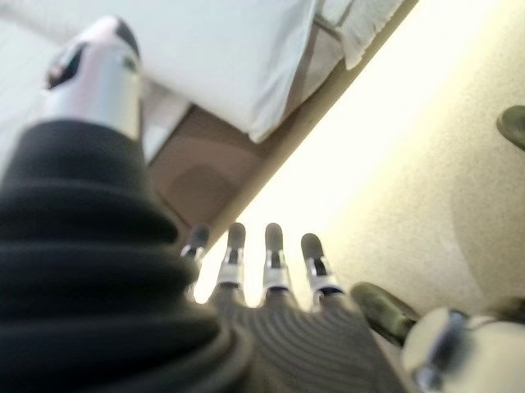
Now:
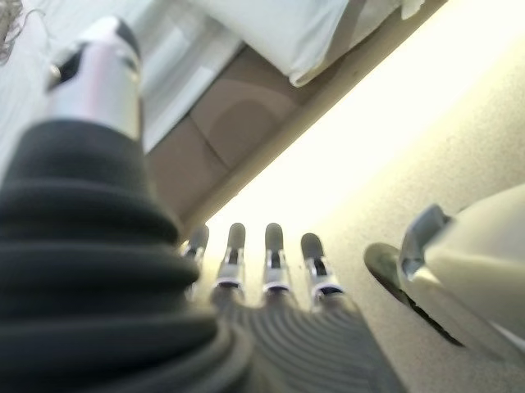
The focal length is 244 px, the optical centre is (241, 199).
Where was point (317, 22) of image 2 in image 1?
[269, 84]
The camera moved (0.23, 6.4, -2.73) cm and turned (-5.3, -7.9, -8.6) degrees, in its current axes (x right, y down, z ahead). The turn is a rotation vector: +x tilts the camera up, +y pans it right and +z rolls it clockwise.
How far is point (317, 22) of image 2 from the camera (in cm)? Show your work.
Match in image 1: (269, 84)
Lens distortion: small
With the camera's turn undone = (269, 84) rotated by (5.3, 7.9, 8.6) degrees = (326, 60)
Disparity in y = 60 - 22 = 38 px
Pixels from centre = 60 - 199 = -139 px
Depth = (focal length * move down - pixels from centre * move ahead) / disparity = (244 * 6.4 - (-139) * (-2.73)) / 38 = (1561.6 - 379.47) / 38 = 1182.13 / 38 = 31.1 cm
